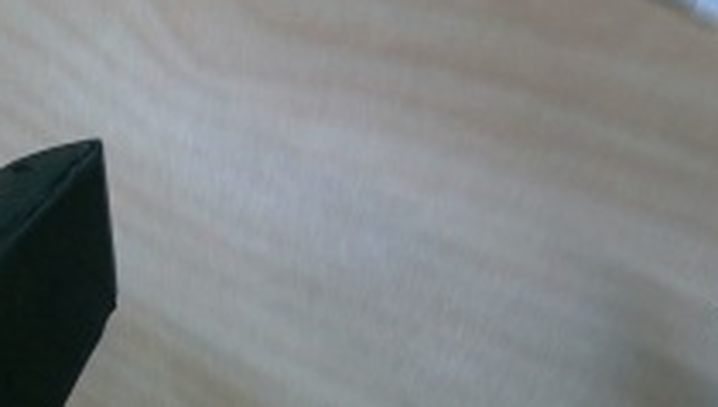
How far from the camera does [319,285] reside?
13.1cm

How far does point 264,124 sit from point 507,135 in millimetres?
46

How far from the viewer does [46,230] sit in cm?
7.7

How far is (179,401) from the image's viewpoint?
12.7 cm

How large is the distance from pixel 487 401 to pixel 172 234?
6.2 centimetres

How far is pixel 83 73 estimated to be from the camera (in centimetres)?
15.0

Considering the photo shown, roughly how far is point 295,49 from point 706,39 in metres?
0.080

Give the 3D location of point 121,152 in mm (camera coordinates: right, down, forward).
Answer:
(-46, -10, 143)

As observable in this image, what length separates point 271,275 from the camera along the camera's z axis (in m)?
0.133

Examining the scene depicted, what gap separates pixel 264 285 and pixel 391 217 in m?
0.025

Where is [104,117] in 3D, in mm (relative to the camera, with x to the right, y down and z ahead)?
(-50, -17, 146)

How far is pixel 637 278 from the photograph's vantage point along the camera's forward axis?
5.02 inches

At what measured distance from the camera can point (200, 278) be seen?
0.134m

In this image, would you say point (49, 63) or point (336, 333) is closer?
point (336, 333)

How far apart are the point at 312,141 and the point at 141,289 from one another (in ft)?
0.133

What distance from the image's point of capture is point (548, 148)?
13.6cm

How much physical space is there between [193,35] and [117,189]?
1.39 inches

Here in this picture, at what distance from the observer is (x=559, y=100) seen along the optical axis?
13.9 cm

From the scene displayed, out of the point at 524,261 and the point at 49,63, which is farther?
the point at 49,63

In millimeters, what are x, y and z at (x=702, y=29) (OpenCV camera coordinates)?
(67, -34, 142)
